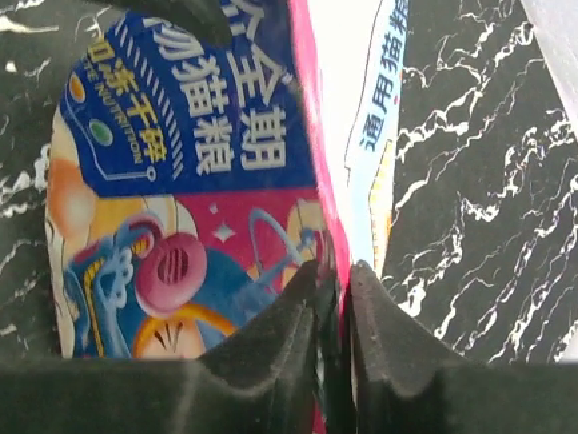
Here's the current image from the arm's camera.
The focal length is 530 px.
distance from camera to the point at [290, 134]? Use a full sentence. From the viewpoint of this photo, the point at [290, 134] is 16.0 centimetres away.
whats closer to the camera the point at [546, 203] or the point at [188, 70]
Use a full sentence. Of the point at [546, 203] and the point at [188, 70], the lower depth value goes to the point at [188, 70].
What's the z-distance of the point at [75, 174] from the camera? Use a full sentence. The point at [75, 174] appears at a camera distance of 24.4 centimetres.
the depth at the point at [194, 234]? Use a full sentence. From the look of it, the point at [194, 234] is 19.8 centimetres from the camera.
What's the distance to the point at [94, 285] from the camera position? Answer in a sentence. The camera's distance to the point at [94, 285] comes out to 23.6 centimetres.
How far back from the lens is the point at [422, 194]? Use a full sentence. From where the picture was taken, the point at [422, 194] is about 52.6 centimetres away.
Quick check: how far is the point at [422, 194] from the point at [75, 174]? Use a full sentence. The distance from the point at [422, 194] to the point at [75, 174] is 36.5 centimetres.
